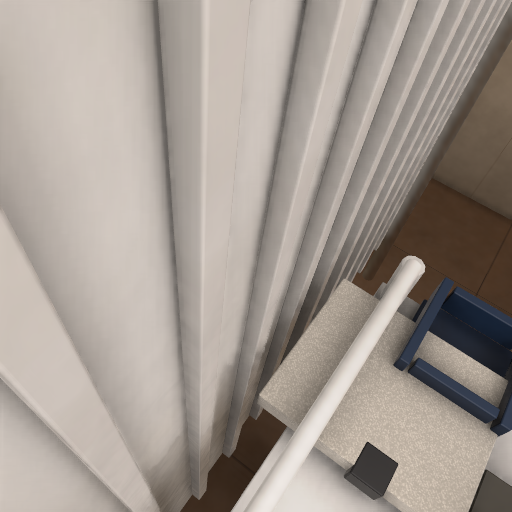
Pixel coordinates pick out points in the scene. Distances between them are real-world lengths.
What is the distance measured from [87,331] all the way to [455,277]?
1.81 meters

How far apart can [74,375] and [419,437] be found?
404mm

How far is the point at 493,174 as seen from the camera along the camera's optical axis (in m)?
1.92

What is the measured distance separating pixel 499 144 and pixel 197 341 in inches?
73.69

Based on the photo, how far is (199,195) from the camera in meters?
0.18

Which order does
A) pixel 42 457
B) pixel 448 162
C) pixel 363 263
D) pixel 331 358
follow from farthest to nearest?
pixel 448 162 > pixel 363 263 > pixel 331 358 > pixel 42 457

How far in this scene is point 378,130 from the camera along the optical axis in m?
0.44

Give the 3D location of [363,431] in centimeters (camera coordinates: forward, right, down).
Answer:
(47.4, 10.7, 17.5)

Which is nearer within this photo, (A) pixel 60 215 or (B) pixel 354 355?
(A) pixel 60 215

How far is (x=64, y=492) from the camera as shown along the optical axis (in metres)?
0.29

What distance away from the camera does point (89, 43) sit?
12.2 cm

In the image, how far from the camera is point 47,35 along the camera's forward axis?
0.11 m

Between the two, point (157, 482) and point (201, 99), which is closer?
point (201, 99)

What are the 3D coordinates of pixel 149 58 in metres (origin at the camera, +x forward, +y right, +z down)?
(0.144, -0.032, -0.060)

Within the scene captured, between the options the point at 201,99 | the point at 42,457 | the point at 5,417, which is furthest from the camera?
the point at 42,457

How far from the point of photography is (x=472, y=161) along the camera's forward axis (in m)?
1.94

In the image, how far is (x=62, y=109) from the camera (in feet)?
0.41

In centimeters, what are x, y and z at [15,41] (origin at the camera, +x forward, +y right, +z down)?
(10.5, -5.3, -4.7)

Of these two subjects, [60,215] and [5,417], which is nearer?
[60,215]

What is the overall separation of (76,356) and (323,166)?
0.27m

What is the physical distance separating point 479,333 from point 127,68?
1.878 feet

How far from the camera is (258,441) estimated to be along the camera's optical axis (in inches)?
55.27

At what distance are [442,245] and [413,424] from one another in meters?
1.54
